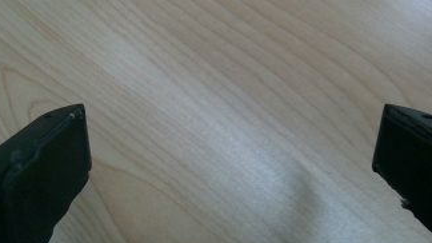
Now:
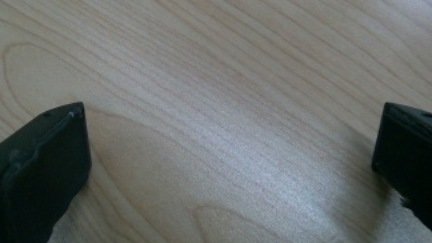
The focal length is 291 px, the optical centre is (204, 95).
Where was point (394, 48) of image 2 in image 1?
[350, 117]
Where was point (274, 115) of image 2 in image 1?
[245, 174]
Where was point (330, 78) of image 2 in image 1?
[294, 142]
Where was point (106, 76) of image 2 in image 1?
[112, 134]
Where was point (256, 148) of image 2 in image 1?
[229, 202]
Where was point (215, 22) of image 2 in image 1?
[204, 87]
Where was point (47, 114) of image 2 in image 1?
on the gripper
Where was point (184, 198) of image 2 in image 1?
[170, 241]
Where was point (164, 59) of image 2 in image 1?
[160, 120]
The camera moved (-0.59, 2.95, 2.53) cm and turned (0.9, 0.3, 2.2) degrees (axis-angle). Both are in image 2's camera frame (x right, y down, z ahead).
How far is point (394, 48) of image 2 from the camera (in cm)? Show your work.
Match in image 1: (350, 117)
Lens distortion: small
With the camera's turn undone = (350, 117) rotated by (-0.9, -0.3, -2.2) degrees = (349, 116)
Shift in y = 116 - 48 = 68 px
Pixels from centre = 116 - 95 = 21 px
Depth = (focal length * move down - pixels from centre * move ahead) / shift = (291 * 2.95 - 21 * 2.53) / 68 = (858.45 - 53.13) / 68 = 805.32 / 68 = 11.8 cm
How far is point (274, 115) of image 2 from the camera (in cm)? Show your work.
Match in image 1: (245, 174)
Lens distortion: small
With the camera's turn undone = (245, 174) rotated by (-0.9, -0.3, -2.2) degrees = (247, 177)
Shift in y = 177 - 115 = 62 px
Pixels from centre = 177 - 95 = 82 px
Depth = (focal length * move down - pixels from centre * move ahead) / shift = (291 * 2.95 - 82 * 2.53) / 62 = (858.45 - 207.46) / 62 = 650.99 / 62 = 10.5 cm
